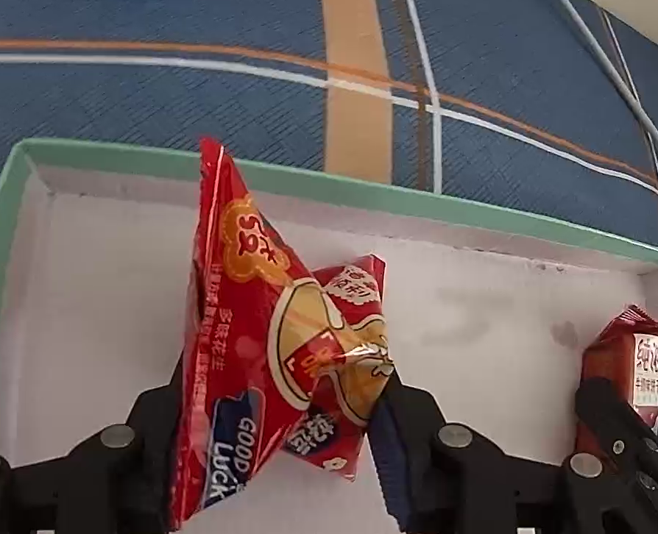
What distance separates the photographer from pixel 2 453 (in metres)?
0.096

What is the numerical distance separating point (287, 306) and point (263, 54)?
112mm

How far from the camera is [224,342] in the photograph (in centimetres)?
8.4

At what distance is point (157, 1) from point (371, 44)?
0.300 feet

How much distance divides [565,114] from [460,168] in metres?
0.099

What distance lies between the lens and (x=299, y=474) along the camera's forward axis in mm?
130

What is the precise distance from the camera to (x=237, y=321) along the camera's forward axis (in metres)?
0.085

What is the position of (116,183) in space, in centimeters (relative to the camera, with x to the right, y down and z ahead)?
(-6.0, -2.3, 11.7)

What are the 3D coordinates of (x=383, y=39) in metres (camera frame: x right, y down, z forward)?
(0.025, -0.097, 0.177)

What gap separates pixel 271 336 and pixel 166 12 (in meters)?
0.140

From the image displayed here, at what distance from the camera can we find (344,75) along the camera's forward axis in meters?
0.164

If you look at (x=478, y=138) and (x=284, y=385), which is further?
(x=478, y=138)

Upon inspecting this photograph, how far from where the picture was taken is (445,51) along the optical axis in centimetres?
19.0

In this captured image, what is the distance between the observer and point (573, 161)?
205 mm

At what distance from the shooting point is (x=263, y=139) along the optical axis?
148 mm

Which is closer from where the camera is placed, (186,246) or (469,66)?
(186,246)

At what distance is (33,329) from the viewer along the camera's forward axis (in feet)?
0.365

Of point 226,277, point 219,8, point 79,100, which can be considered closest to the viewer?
point 226,277

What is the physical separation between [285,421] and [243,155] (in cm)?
8.9

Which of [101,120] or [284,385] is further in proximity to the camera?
[101,120]

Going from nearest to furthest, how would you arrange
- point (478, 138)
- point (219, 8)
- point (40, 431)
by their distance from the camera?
1. point (40, 431)
2. point (219, 8)
3. point (478, 138)

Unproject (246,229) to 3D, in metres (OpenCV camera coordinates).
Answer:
(-0.016, -0.007, 0.087)

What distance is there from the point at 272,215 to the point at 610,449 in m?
0.152
